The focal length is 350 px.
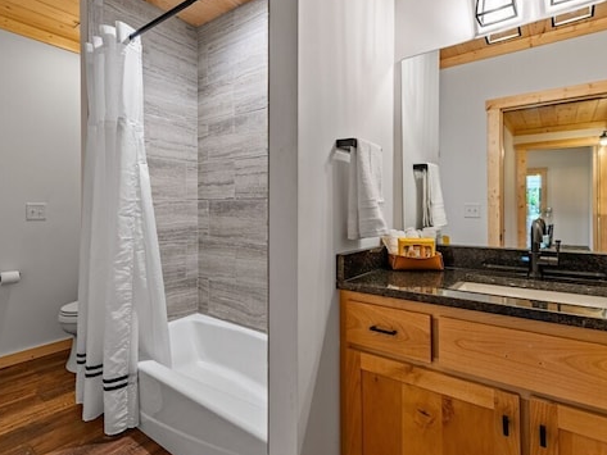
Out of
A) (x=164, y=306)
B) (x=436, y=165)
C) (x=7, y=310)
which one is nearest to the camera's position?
(x=436, y=165)

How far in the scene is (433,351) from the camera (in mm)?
1113

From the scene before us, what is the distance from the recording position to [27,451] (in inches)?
66.3

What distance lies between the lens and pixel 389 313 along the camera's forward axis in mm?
1184

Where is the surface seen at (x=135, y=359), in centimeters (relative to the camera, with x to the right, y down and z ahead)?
(-91, 70, 190)

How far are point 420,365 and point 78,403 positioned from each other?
2.00m

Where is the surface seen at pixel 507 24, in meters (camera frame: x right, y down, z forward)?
(0.82, -0.82, 1.44)

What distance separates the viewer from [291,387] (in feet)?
3.80

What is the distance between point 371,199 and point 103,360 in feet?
5.43

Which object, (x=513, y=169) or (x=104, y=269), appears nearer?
(x=513, y=169)

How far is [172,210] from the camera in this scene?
2450 mm

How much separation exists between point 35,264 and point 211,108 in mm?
1807

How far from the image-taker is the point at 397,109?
1681 millimetres

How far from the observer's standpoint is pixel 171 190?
7.97ft

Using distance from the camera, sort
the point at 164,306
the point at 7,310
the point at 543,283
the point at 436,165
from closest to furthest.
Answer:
the point at 543,283
the point at 436,165
the point at 164,306
the point at 7,310

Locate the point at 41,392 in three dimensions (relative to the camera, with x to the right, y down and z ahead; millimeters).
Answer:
(-1658, 1041, 2217)

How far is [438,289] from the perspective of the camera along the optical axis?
1185mm

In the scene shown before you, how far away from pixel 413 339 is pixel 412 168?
0.86m

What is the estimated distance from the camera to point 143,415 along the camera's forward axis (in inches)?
73.6

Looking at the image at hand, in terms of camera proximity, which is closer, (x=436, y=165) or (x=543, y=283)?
(x=543, y=283)

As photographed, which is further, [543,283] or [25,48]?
[25,48]

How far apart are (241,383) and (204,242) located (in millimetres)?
996

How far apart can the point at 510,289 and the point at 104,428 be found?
2.02 meters
